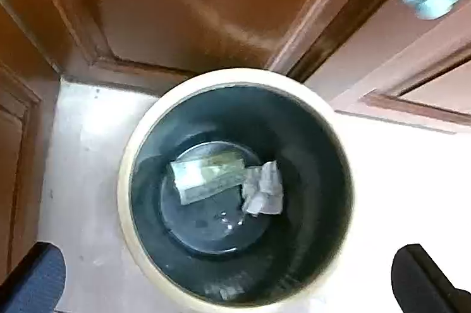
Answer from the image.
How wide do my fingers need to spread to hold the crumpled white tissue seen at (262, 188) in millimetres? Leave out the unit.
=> 58
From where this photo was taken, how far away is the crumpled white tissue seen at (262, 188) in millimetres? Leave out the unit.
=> 543
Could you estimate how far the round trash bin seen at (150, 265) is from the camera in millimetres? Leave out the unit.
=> 335
